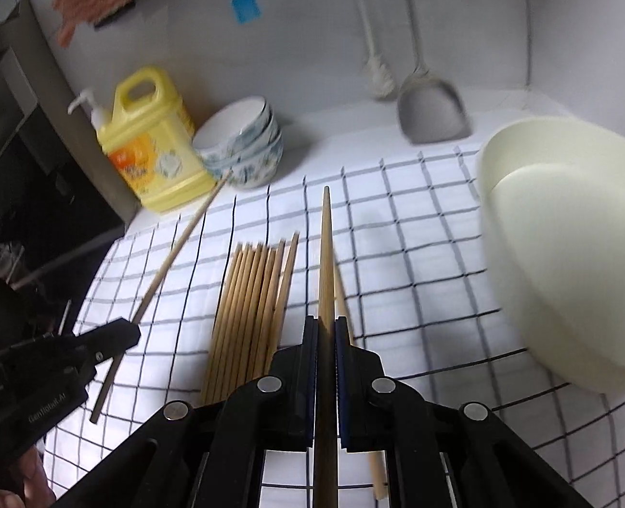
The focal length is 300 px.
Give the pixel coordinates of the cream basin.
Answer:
[587,257]

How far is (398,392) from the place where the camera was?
7.4cm

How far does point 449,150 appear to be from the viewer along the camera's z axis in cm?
31.1

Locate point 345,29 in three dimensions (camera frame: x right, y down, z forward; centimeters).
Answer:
(4.1, -30.8, 32.0)

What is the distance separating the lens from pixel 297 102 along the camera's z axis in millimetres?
407

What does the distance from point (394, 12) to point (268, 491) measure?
0.540m

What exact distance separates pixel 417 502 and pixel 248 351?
22.1cm

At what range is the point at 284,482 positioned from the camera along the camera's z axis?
6.56 inches

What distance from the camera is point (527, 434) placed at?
0.444ft

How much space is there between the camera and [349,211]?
1.038 feet

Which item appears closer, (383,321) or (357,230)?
(383,321)

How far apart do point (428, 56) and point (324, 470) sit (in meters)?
0.481

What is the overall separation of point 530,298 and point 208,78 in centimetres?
46.0

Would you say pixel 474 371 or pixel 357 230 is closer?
pixel 474 371

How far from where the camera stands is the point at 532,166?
25.3cm

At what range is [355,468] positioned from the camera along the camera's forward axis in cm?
16.2

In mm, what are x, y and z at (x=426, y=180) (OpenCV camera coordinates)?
(127, -82, 308)

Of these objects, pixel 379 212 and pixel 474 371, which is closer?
pixel 474 371
